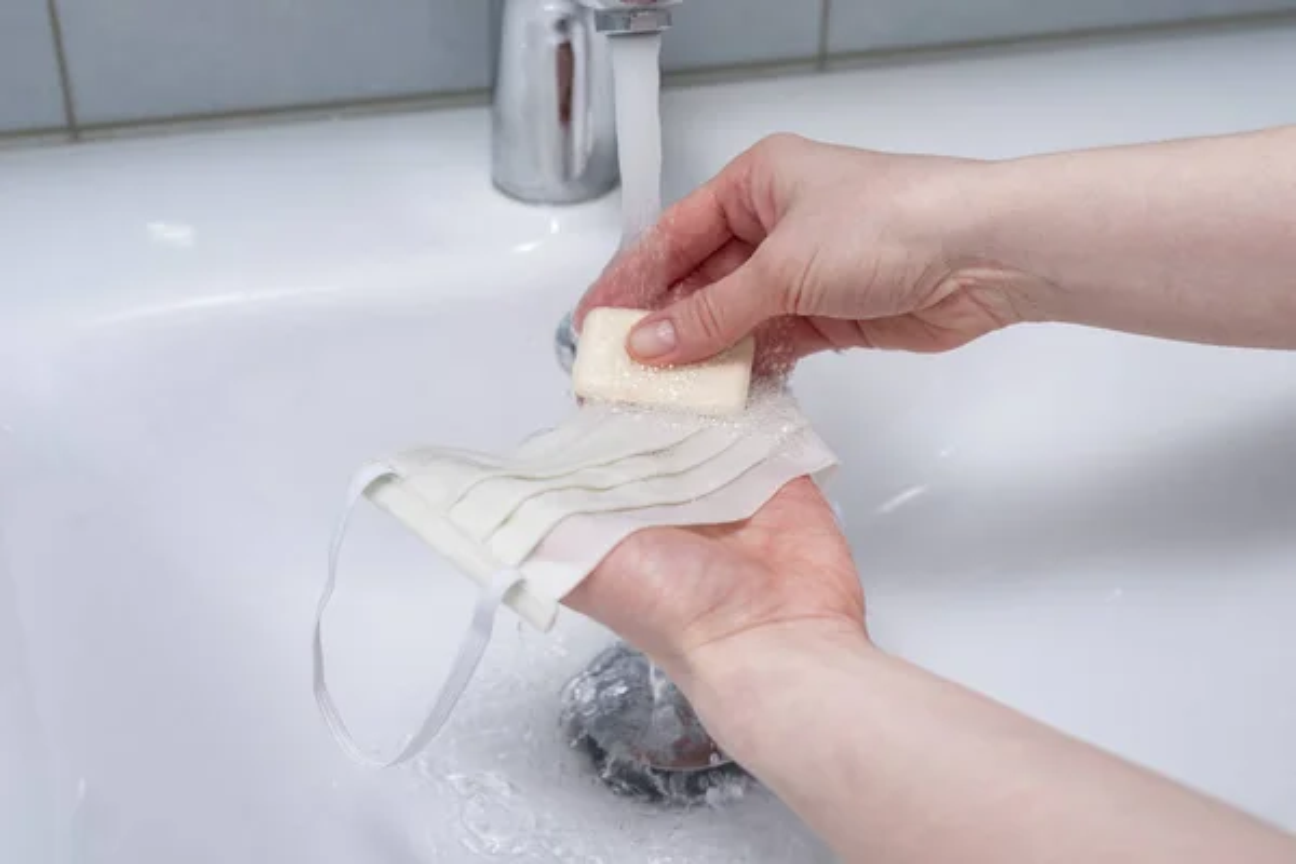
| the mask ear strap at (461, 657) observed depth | 69.0 centimetres |
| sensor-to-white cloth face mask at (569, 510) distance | 72.6 centimetres |
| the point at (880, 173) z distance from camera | 79.4 centimetres |
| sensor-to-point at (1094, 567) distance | 91.3 centimetres |
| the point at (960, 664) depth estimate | 89.5 centimetres |
